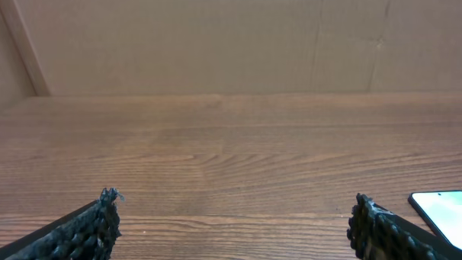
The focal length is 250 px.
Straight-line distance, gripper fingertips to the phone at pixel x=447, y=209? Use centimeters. The phone at pixel x=447, y=209 sits 32.5 cm from the gripper's fingertips.
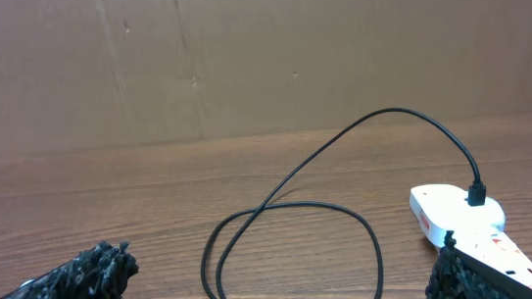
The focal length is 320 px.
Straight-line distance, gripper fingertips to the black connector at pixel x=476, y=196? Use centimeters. The black connector at pixel x=476, y=196 sits 26.6 cm from the gripper's fingertips.
